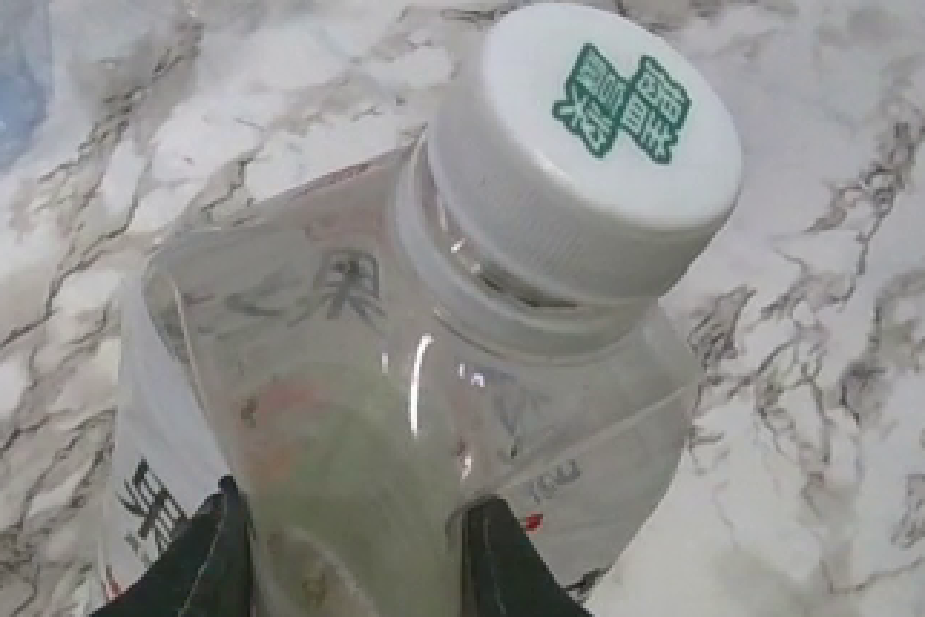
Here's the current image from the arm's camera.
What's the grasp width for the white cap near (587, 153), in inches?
1.1 inches
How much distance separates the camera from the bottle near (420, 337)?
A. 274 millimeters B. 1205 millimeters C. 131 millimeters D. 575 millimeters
C
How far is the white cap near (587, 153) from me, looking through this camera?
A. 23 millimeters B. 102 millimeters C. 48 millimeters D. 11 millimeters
B
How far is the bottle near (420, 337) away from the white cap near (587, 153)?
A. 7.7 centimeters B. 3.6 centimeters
B
